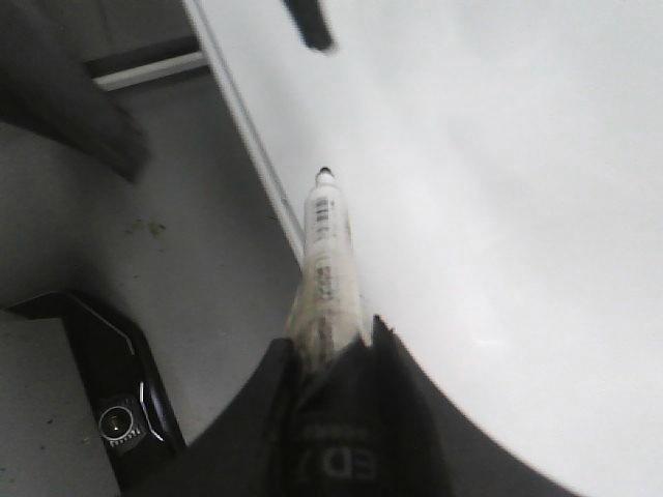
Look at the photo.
<question>For the spot at x=450, y=89 and the marker near x=328, y=270, how much farther from the camera is the first?</question>
<answer>18.5 cm farther.</answer>
<question>How far is the spot at x=52, y=29 from where the picture was taken?</question>
<answer>14.6 cm.</answer>
<question>What distance is the spot at x=193, y=314 from the camera at?</question>
<answer>About 107.5 cm from the camera.</answer>
<question>What's the range from the camera to the spot at x=28, y=281?</question>
<answer>Depth: 102.4 cm.</answer>
